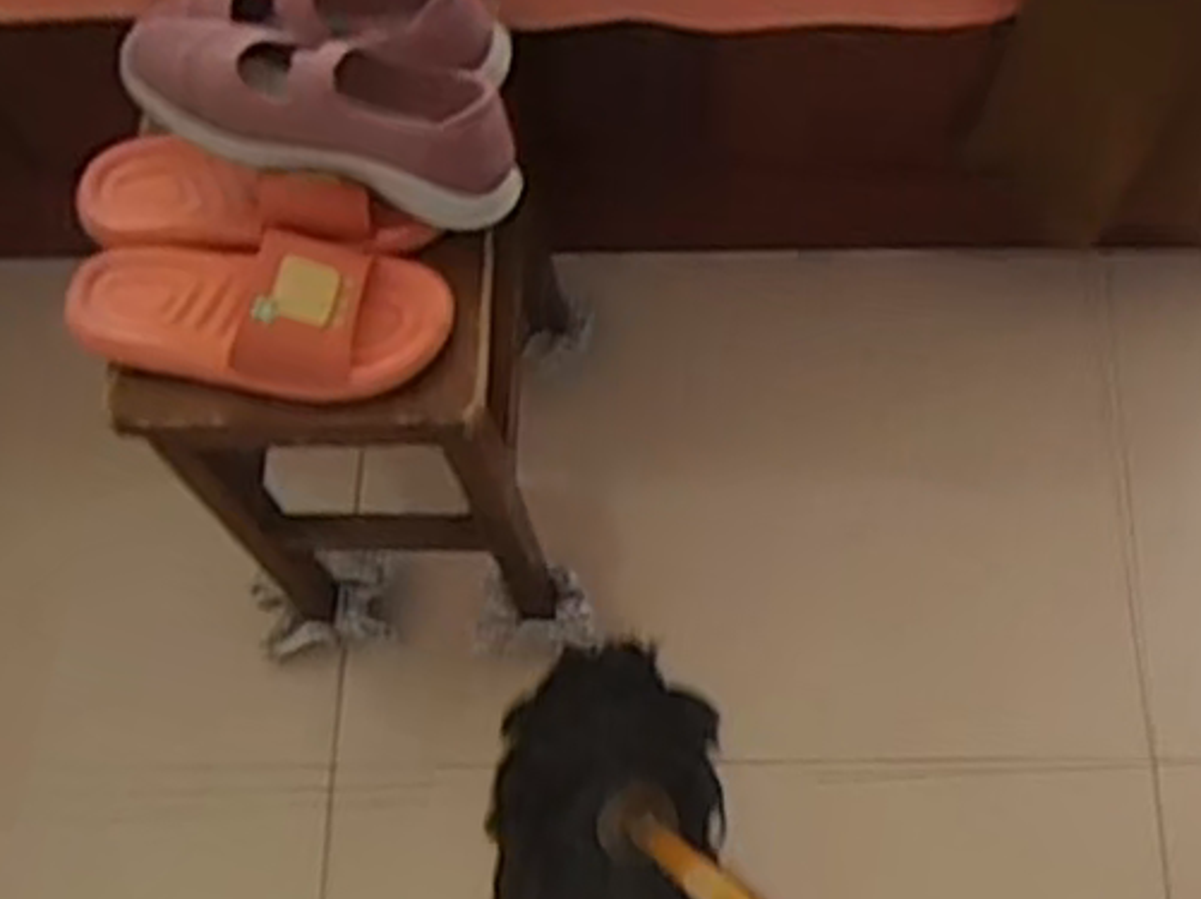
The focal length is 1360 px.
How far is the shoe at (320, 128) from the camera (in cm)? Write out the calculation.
Edge pixels: (121, 46), (524, 187)
True size across the view ≈ 28.6 cm
Size in the image = sqrt((524 - 121)^2 + (187 - 46)^2) = 427 px
Distance = focal length * true size / size in the image = 1360 * 28.6 / 427 = 91.1 cm
